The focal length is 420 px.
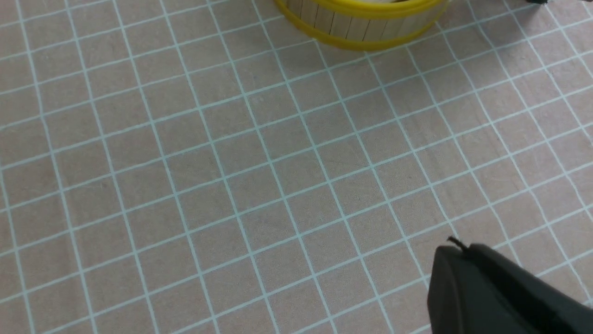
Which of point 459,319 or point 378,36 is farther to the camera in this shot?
point 378,36

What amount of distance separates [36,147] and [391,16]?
0.370 m

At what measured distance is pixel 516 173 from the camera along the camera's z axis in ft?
1.477

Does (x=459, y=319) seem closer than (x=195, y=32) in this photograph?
Yes

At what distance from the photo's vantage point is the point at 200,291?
0.377m

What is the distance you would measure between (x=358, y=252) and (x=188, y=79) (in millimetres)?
253

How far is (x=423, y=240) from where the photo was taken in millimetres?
413

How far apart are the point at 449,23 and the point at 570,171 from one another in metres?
0.219

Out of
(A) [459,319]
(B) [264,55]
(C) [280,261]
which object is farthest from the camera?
(B) [264,55]

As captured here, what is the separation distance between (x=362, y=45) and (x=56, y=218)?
35.6cm

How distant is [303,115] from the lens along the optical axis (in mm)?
447

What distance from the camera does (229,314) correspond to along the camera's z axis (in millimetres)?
373

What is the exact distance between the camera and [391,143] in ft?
1.466

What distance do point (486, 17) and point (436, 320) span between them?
0.512 m

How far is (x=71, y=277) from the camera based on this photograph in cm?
37.0

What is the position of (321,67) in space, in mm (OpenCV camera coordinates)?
(25, -118, 469)

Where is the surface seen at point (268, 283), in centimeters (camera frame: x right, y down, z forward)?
(-2.9, 10.2, 38.5)

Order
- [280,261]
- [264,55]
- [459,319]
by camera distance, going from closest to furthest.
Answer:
[459,319] < [280,261] < [264,55]

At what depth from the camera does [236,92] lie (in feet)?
1.470

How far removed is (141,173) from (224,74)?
137mm

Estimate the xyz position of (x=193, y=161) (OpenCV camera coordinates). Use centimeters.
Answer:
(-10.6, -1.1, 41.7)

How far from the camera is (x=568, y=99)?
492mm
